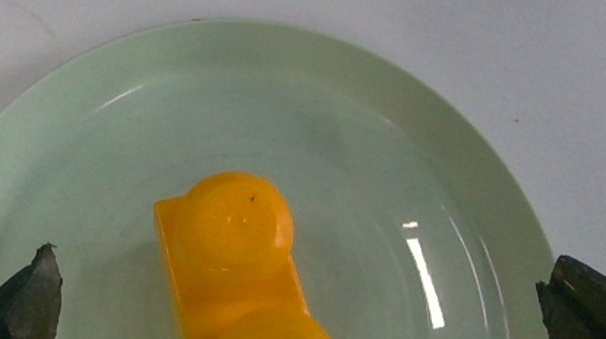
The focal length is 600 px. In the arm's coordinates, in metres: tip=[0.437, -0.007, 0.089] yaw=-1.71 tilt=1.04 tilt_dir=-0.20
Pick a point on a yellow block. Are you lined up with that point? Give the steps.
Yellow block: pixel (249, 323)
Going straight down, the gripper lands at: (279, 320)
Offset right in the image ~ -0.006 m
Offset up in the image ~ 0.000 m
Image right, in the arm's axes = (cos(yaw), sin(yaw)) = (cos(-1.71), sin(-1.71)) = (-0.139, -0.990)
Image up, in the arm's axes = (-sin(yaw), cos(yaw)) = (0.990, -0.139)
Move = offset right * image right + offset up * image up = -0.006 * (-0.139, -0.990) + 0.000 * (0.990, -0.139) = (0.001, 0.006) m
Goal = tip + move = (0.437, -0.007) + (0.001, 0.006) = (0.438, -0.001) m
Length of the move = sqrt(0.001**2 + 0.006**2) = 0.006 m
Lined up (within 0.02 m)? 0.006 < 0.02, so yes
